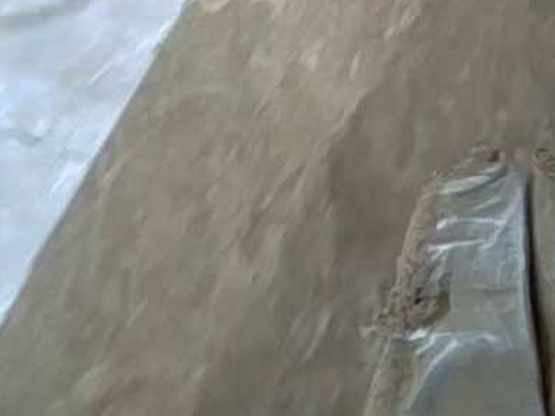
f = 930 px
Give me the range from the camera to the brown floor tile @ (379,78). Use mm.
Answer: I'd say 463 mm.
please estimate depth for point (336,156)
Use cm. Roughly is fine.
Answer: Looks like 47 cm.
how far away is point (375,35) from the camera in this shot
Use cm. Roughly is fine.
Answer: Maybe 47 cm.
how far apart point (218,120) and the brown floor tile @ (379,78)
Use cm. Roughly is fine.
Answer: Roughly 14 cm in a straight line.
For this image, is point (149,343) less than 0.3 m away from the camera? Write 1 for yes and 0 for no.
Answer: 0
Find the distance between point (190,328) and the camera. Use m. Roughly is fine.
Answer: Estimated at 0.55 m.
